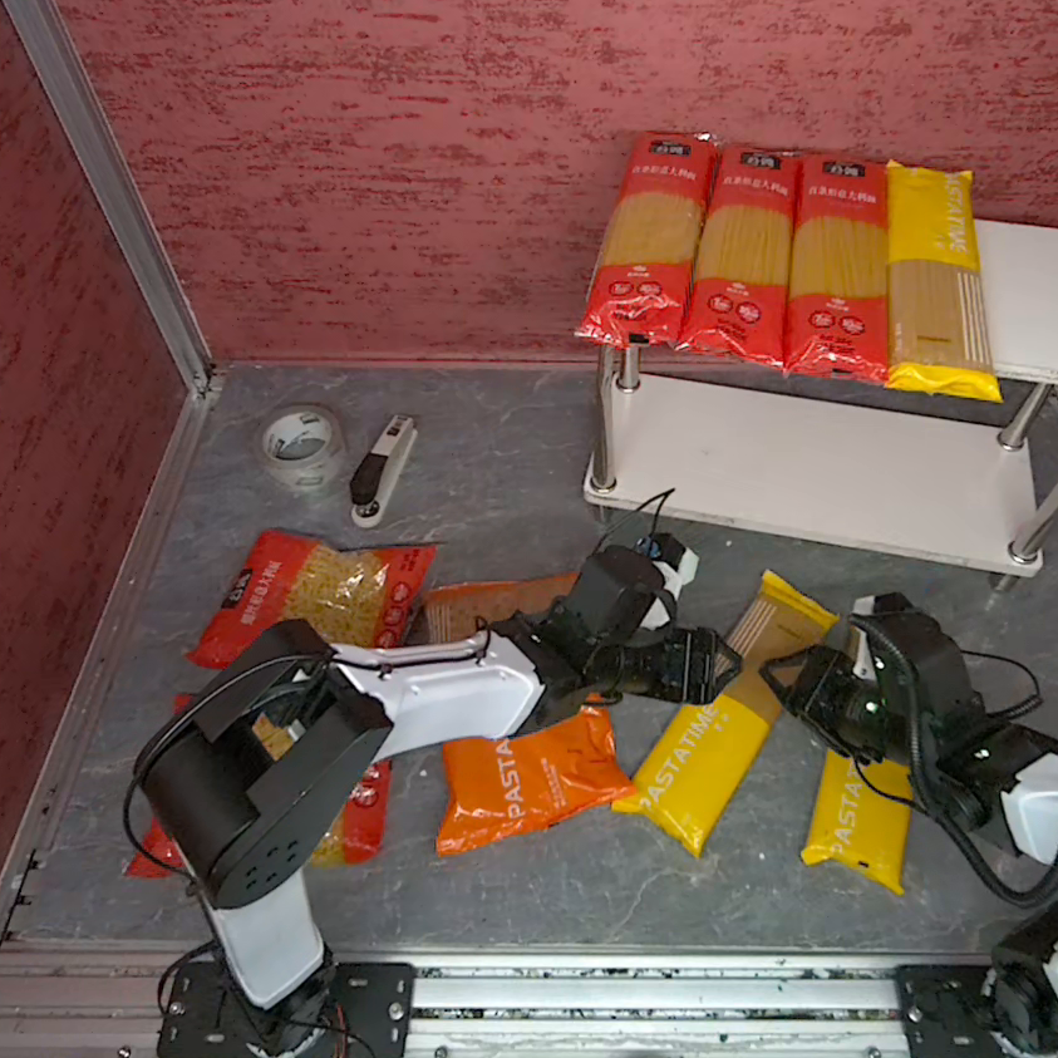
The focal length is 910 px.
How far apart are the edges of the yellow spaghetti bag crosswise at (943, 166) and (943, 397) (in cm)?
27.8
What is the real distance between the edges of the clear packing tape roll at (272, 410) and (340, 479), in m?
0.13
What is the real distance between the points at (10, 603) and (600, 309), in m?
0.64
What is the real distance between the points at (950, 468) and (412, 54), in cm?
75.7
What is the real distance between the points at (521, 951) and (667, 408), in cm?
61.8
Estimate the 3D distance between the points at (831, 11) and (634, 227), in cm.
30.2
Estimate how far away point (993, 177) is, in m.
1.04
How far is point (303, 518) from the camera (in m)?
1.08
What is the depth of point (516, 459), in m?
1.14
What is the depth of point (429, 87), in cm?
94.5
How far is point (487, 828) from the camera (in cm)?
82.7
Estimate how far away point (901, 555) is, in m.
1.00
